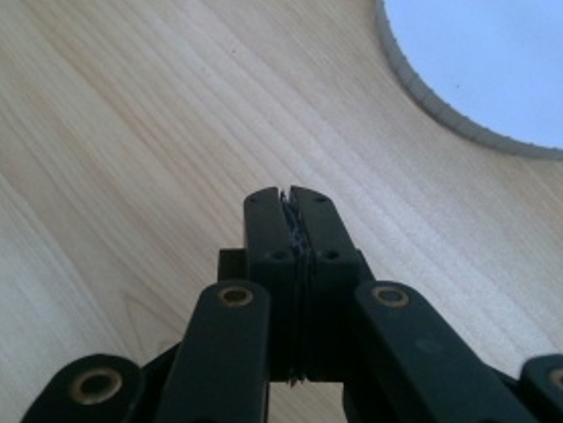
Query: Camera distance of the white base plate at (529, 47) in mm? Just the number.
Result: 213
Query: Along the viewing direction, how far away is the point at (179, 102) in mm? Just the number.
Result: 226
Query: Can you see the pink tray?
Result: No
